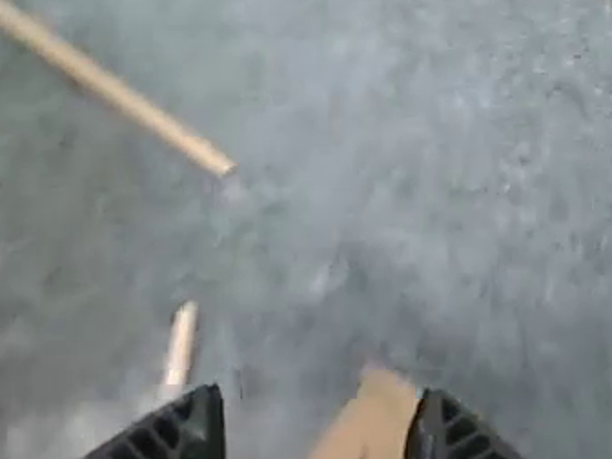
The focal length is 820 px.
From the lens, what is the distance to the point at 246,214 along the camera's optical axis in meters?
0.26

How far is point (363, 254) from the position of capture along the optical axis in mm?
264

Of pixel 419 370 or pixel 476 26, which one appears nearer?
pixel 419 370

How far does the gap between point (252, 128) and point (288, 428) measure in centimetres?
9.9

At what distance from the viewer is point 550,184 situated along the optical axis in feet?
0.92

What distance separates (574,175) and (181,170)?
130 millimetres

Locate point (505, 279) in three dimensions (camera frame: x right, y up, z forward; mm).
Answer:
(63, -16, 267)

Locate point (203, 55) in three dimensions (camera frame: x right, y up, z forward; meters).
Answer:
(-0.035, 0.059, 0.282)

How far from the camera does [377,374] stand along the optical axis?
0.818 ft

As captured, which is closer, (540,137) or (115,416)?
(115,416)

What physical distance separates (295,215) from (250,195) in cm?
1.6

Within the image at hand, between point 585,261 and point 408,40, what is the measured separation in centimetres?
9.5

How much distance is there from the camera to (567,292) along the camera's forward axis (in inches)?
10.55

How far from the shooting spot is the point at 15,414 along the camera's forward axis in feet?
0.77

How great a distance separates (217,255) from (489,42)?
12.3 cm

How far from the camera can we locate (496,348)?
0.847 feet

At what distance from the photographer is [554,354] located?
0.854ft

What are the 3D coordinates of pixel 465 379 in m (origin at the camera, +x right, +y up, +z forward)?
(0.048, -0.046, 0.253)

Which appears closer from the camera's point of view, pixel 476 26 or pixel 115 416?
pixel 115 416

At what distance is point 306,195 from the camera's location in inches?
10.55

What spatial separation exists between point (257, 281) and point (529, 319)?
0.09 metres
